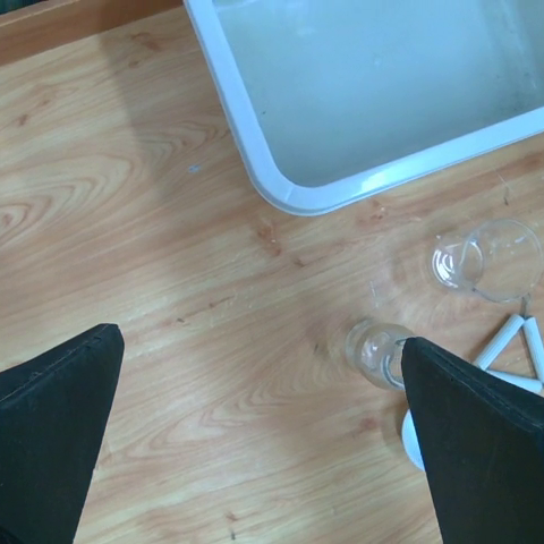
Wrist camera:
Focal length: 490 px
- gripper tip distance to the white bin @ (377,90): 31.0 centimetres
